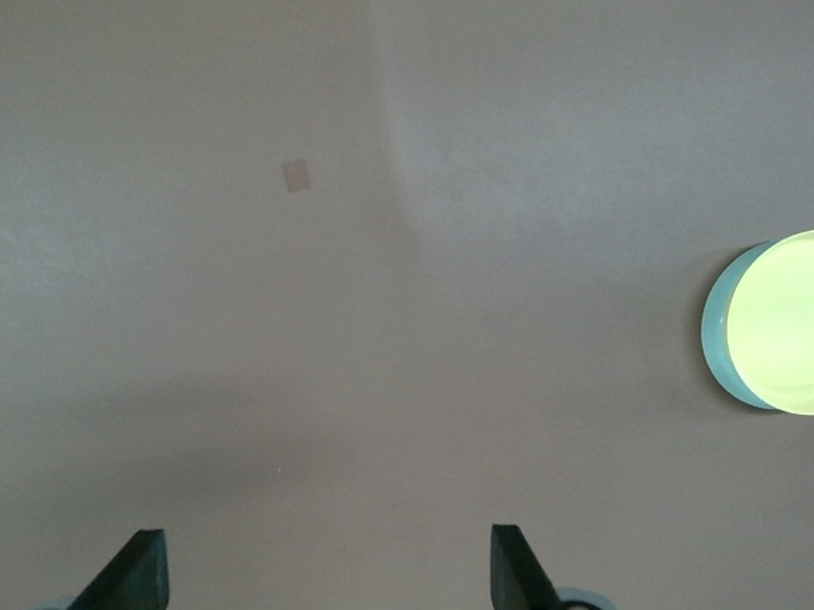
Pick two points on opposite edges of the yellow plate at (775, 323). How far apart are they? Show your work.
Physical size ≈ 15.8 cm
Edges: (770, 249), (770, 404)
Size in the image = 404 − 249 = 155 px
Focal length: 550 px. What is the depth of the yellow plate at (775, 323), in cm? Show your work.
Distance = focal length × physical size ÷ size in the image = 550 × 15.8 ÷ 155 = 56.1 cm
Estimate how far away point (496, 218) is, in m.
0.557
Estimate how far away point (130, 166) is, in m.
0.544
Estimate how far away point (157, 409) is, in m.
0.574
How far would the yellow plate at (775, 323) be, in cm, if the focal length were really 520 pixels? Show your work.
Distance = focal length × physical size ÷ size in the image = 520 × 15.8 ÷ 155 = 53.0 cm
